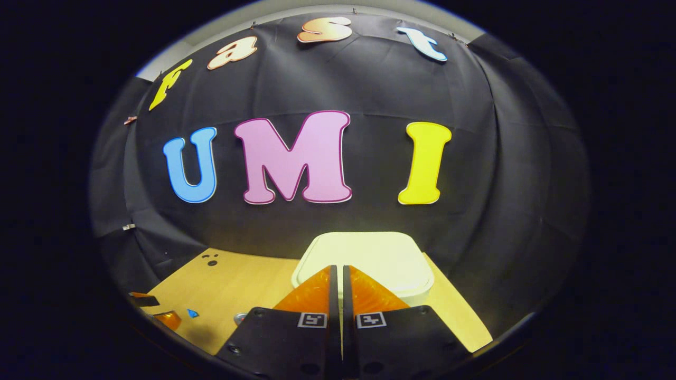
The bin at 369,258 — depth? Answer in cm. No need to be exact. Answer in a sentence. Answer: The bin at 369,258 is at a depth of 25 centimetres.
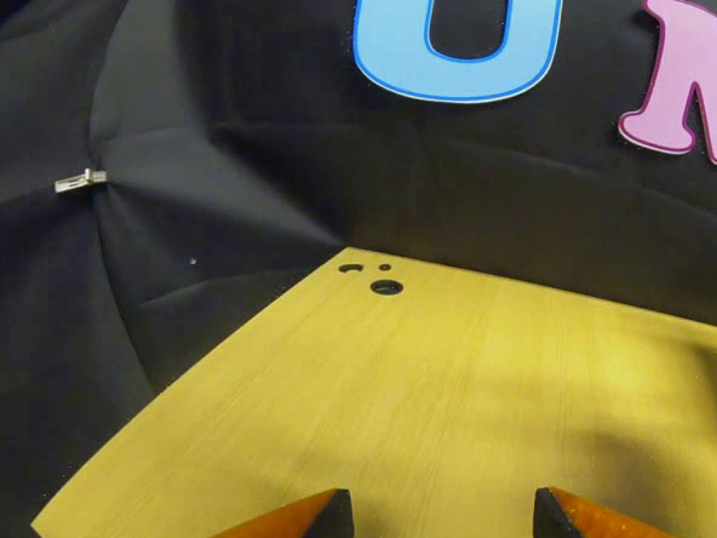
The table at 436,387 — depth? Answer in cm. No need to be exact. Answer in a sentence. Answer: The table at 436,387 is at a depth of 41 centimetres.
